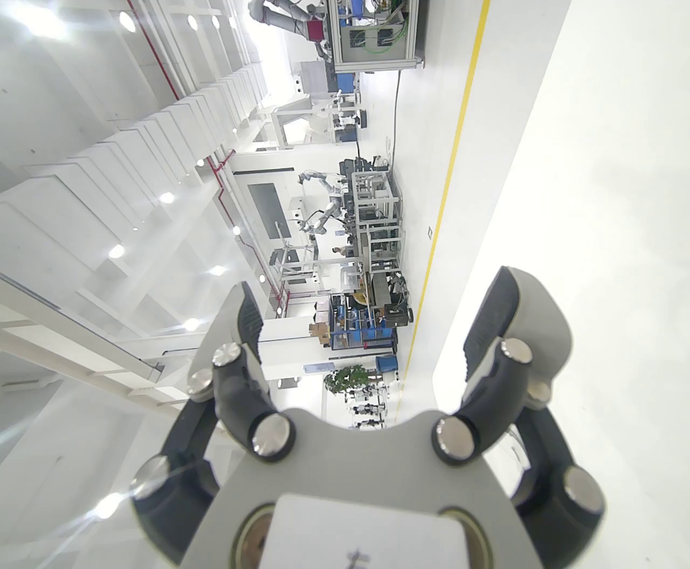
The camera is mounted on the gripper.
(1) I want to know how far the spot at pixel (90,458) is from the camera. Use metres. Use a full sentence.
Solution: The distance from the camera to the spot at pixel (90,458) is 3.82 m.
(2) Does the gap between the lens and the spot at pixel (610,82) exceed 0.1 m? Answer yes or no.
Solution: yes
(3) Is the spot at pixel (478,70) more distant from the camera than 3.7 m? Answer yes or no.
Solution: no
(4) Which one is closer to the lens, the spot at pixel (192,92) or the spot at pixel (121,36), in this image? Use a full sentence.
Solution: In this photo, of the spot at pixel (192,92) and the spot at pixel (121,36), the one closer to the camera is the spot at pixel (121,36).
